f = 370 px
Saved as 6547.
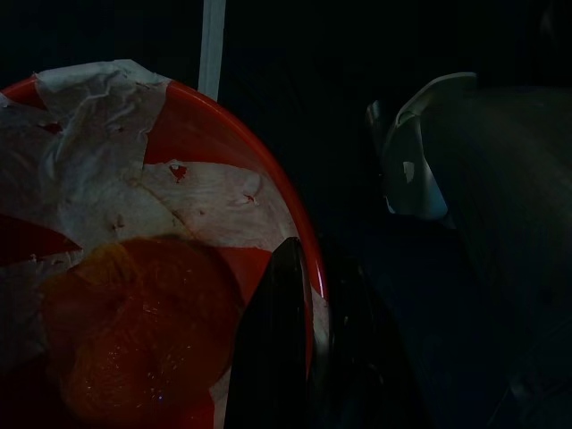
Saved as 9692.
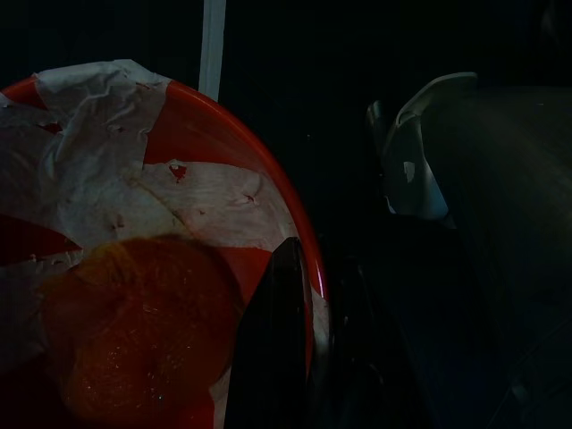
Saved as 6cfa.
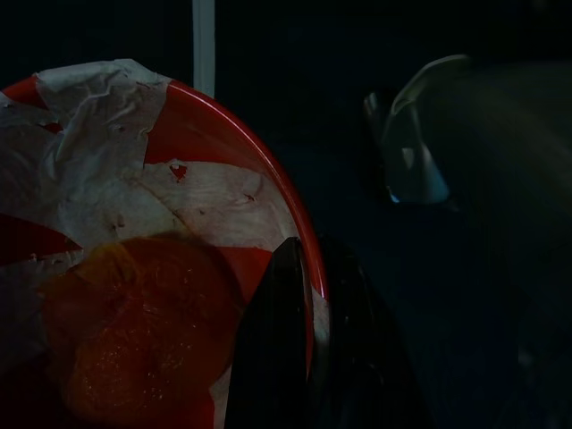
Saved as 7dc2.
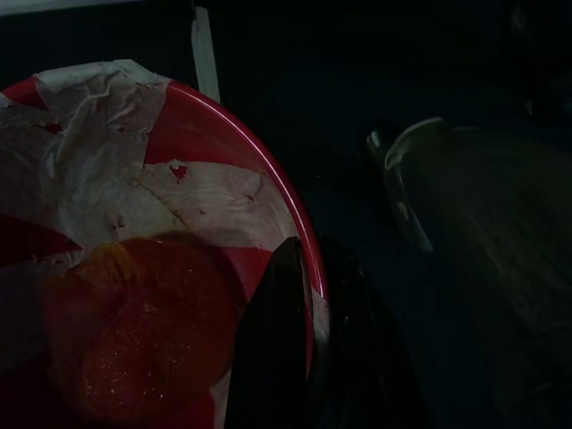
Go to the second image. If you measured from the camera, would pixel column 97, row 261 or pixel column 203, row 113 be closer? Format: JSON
{"value": "pixel column 203, row 113"}
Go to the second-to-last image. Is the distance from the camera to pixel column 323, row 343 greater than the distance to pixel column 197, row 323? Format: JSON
{"value": false}
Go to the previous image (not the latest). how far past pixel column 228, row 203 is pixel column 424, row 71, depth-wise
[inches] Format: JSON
{"value_in": 6}
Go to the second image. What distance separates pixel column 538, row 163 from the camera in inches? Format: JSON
{"value_in": 5}
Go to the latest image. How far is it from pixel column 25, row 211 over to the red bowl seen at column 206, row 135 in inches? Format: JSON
{"value_in": 3}
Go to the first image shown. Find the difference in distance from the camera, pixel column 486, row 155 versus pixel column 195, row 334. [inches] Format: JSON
{"value_in": 2}
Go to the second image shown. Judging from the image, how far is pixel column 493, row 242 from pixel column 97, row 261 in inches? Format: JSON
{"value_in": 6}
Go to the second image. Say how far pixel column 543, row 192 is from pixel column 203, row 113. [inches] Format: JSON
{"value_in": 5}
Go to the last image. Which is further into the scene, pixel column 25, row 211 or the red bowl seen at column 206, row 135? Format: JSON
{"value": "pixel column 25, row 211"}
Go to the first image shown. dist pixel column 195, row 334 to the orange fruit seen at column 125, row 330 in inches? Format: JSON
{"value_in": 1}
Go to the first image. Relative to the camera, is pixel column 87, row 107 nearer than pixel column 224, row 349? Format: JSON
{"value": true}
